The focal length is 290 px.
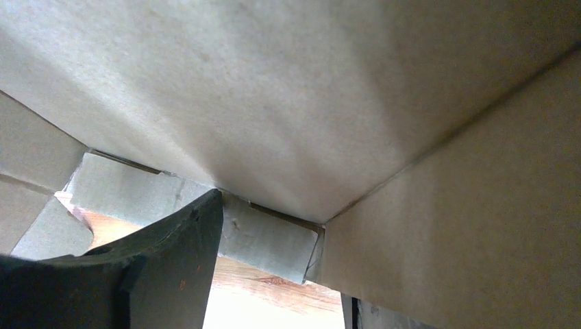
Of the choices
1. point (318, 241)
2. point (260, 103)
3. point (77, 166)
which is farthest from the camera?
point (77, 166)

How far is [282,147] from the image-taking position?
0.078 metres

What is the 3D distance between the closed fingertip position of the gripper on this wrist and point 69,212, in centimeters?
11.4

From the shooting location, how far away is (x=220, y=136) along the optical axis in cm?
8.5

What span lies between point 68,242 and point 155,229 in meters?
0.101

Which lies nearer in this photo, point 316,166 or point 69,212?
point 316,166

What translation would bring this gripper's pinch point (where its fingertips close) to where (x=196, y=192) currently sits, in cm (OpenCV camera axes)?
(-4.0, -0.3, 0.0)

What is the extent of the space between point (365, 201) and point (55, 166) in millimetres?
158

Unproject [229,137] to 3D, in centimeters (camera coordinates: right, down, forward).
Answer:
(-1.7, -0.7, 8.4)

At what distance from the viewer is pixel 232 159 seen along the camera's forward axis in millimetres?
98

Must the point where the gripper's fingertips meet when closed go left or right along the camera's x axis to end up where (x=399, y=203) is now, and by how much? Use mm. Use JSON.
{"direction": "right", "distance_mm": 31}

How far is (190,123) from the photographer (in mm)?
83

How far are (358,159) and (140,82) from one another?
56 mm

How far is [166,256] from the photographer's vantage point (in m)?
0.079

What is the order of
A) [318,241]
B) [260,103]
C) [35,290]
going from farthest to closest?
[318,241], [260,103], [35,290]

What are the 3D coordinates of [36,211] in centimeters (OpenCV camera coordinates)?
(-13.4, 2.6, 15.5)

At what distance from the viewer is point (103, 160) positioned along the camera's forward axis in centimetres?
15.4

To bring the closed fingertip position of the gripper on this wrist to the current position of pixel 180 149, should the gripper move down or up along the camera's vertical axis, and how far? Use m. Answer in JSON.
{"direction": "up", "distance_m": 0.023}

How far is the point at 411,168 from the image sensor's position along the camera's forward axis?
0.212 feet

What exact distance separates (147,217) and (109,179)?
1.14 inches

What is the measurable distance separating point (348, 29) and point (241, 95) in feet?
0.094

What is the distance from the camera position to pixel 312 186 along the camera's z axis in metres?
0.095

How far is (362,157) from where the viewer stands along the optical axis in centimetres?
6.9

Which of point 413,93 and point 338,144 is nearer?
point 413,93

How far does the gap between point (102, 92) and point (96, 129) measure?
45mm

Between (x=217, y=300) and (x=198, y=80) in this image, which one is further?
(x=217, y=300)

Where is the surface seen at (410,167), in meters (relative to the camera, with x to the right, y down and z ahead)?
(0.027, 0.001, 0.065)
